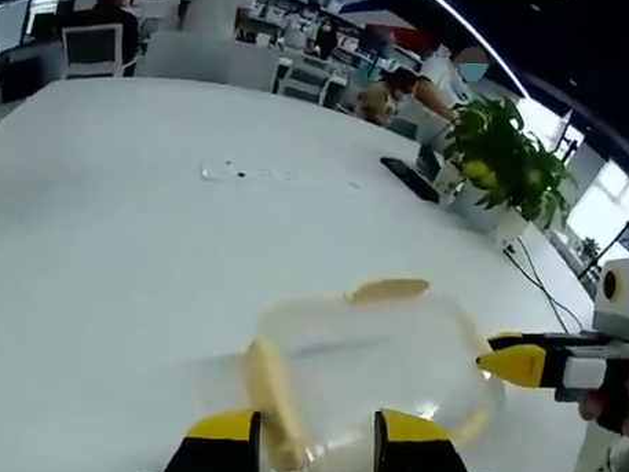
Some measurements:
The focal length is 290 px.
The distance between the camera and the surface at (270, 63) comes out to 34.9 inches.
Checking the potted plant at pixel (509, 160) against the surface at (364, 112), the one with less depth is the potted plant at pixel (509, 160).
In this photo, of the white table at pixel (90, 241) and the surface at (467, 233), the one closer to the camera is the white table at pixel (90, 241).
The actual distance between the potted plant at pixel (509, 160) and the white table at pixel (90, 241) is close to 28.7 inches.
